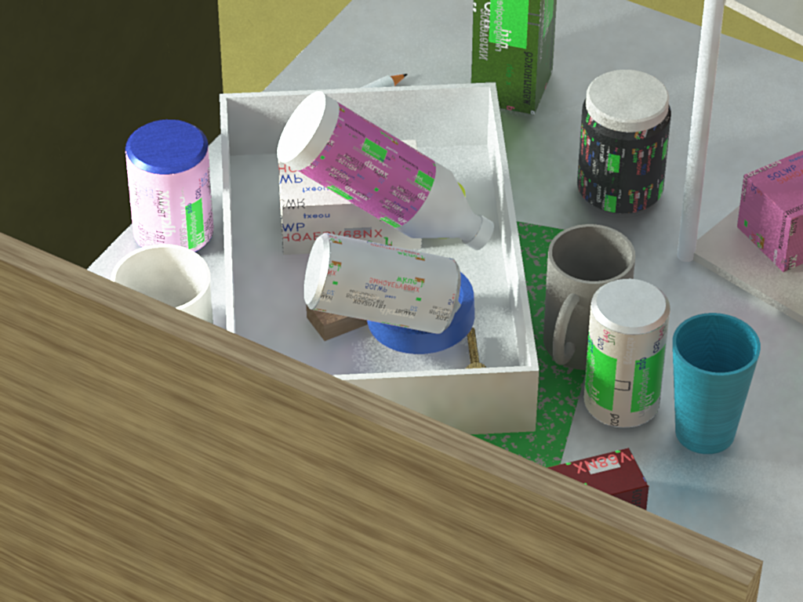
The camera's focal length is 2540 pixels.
Q1. How far are the jar seen at (623, 141) and the can seen at (382, 283) from each other in centimetres? Tell me briefly.
A1. Straight-line distance, the jar seen at (623, 141) to the can seen at (382, 283): 31 centimetres.

Q2. Quick one: depth of the jar seen at (623, 141) in centimetres? Tell me briefly.
A2. Measured from the camera, the jar seen at (623, 141) is 231 centimetres away.

Q3. What is the depth value of the cup seen at (711, 378) in centimetres? Tell me briefly.
A3. The estimated depth of the cup seen at (711, 378) from the camera is 208 centimetres.

Q4. Estimate how far from the lens the surface at (24, 226) is. Report lengths in centimetres. Tell me briefly.
A4. The camera sees the surface at (24, 226) at a depth of 276 centimetres.

